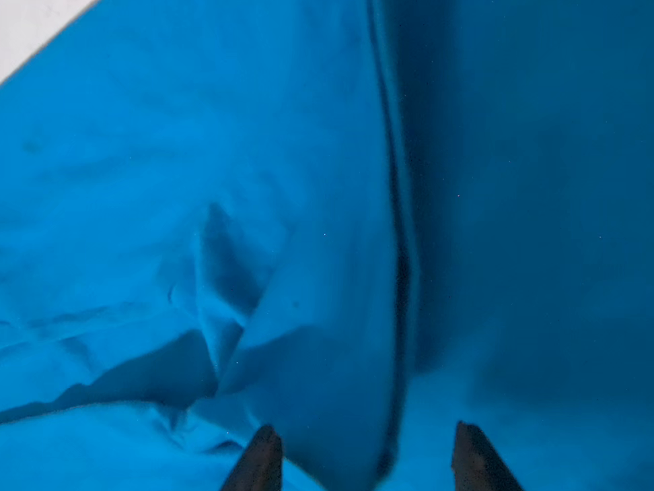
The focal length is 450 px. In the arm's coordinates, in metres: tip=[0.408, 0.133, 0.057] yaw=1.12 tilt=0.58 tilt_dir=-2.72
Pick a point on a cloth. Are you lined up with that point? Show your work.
Cloth: pixel (627, 46)
Spot straight below the gripper: (408, 380)
Error right in the image ≈ 0.048 m
Error up in the image ≈ 0.080 m
Image right, in the arm's axes = (cos(yaw), sin(yaw)) = (cos(1.12), sin(1.12)) = (0.436, 0.900)
Image up, in the arm's axes = (-sin(yaw), cos(yaw)) = (-0.900, 0.436)
Move = error right × image right + error up × image up = 0.048 × (0.436, 0.900) + 0.080 × (-0.900, 0.436) = (-0.051, 0.078) m
Goal = tip + move = (0.408, 0.133) + (-0.051, 0.078) = (0.357, 0.211) m
Length of the move = √((-0.051)² + 0.078²) = 0.093 m
Lined up (within 0.02 m)? 0.093 ≥ 0.02, so no
